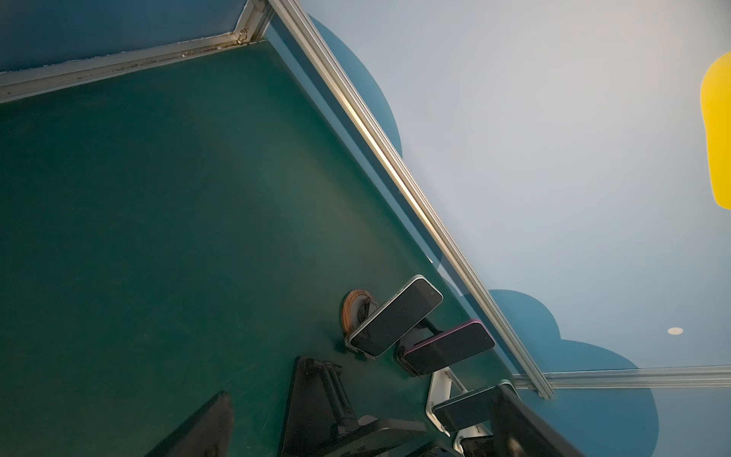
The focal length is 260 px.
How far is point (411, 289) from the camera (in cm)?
35.0
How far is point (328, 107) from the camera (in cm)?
50.6
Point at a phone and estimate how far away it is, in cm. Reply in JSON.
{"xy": [394, 318], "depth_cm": 36.8}
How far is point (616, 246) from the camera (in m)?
0.50
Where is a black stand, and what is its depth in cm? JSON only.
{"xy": [305, 437], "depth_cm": 29.8}
